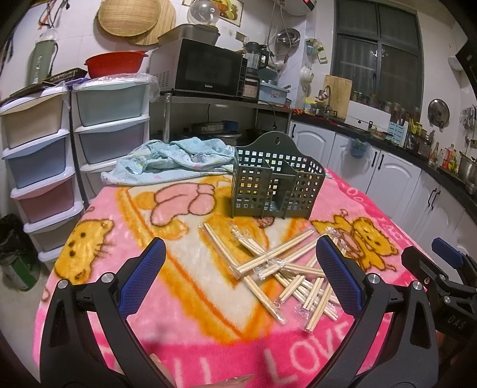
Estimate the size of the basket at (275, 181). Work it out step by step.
Actual size ≈ 17.7 cm
Opposite edges: (277, 216), (279, 131)
Apparent size = sqrt((279 - 277)^2 + (216 - 131)^2) = 85 px
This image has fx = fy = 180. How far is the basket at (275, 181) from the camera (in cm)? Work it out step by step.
Distance from the camera = focal length * actual size / apparent size = 180 * 17.7 / 85 = 37.5 cm
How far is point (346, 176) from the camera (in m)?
1.365
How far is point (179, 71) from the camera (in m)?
0.650
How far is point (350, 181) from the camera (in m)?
1.352
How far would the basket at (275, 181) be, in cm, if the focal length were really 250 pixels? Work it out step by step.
Distance from the camera = focal length * actual size / apparent size = 250 * 17.7 / 85 = 52.1 cm
